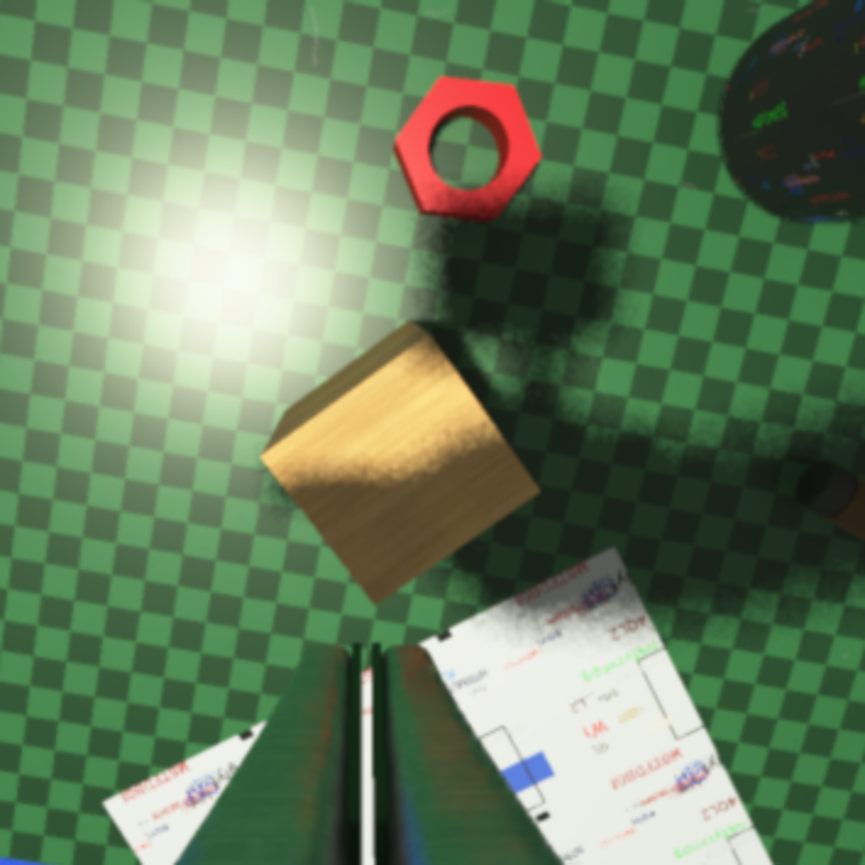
lateral correction for the nut ... right
lateral correction for point (543, 404) ... right
the block distance (gripper tips) ... 4.5 inches
gap fingertips point (328, 504) ... 4.5 inches
fingertips to the nut along approach axis ... 7.3 inches
Vertical direction from the tool axis to the nut in wrist view ... up
point (543, 404) forward distance from tips along the gripper's pointing direction ... 7.6 inches
